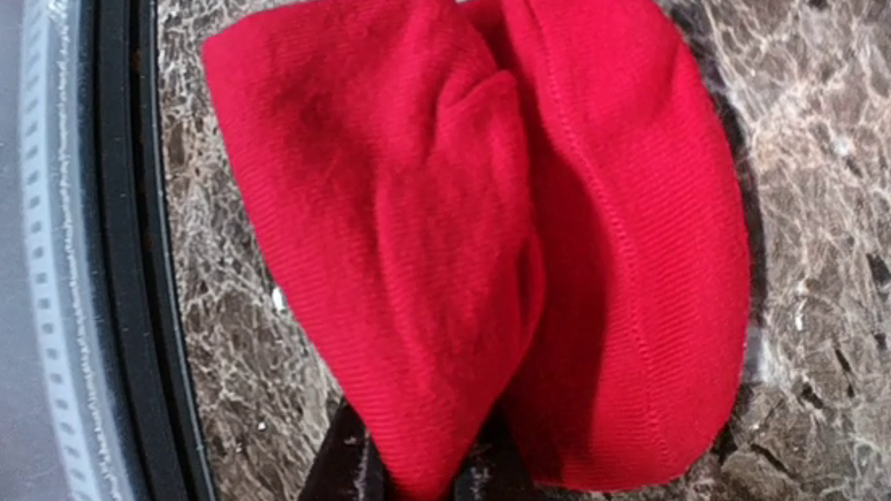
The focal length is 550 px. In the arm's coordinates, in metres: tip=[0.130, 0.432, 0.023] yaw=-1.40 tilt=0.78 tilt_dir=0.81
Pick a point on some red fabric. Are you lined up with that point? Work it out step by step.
Red fabric: pixel (489, 188)
Going straight down, the gripper lands at: (465, 378)
Offset right in the image: about 0.014 m
Offset up in the image: about 0.032 m
Image right, in the arm's axes = (cos(yaw), sin(yaw)) = (cos(-1.40), sin(-1.40)) = (0.170, -0.985)
Image up, in the arm's axes = (-sin(yaw), cos(yaw)) = (0.985, 0.170)
Move = offset right * image right + offset up * image up = 0.014 * (0.170, -0.985) + 0.032 * (0.985, 0.170) = (0.034, -0.008) m
Target = tip + move = (0.130, 0.432) + (0.034, -0.008) = (0.164, 0.424) m
Distance to move = sqrt(0.034^2 + (-0.008)^2) = 0.035 m
Lined up (within 0.02 m)? 0.035 >= 0.02, so no
